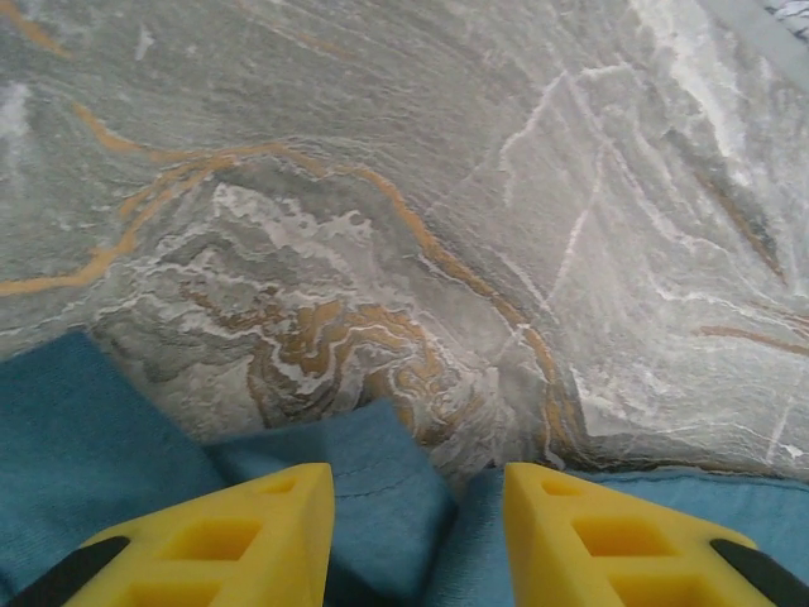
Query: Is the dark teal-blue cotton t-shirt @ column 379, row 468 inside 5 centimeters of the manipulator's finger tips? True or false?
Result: true
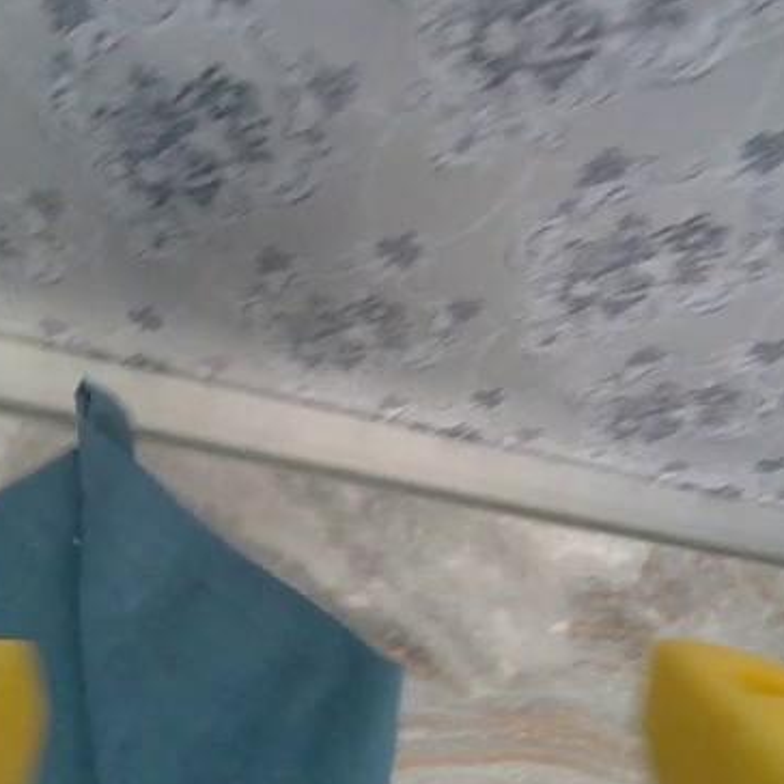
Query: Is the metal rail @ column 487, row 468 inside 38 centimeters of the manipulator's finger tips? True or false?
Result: true
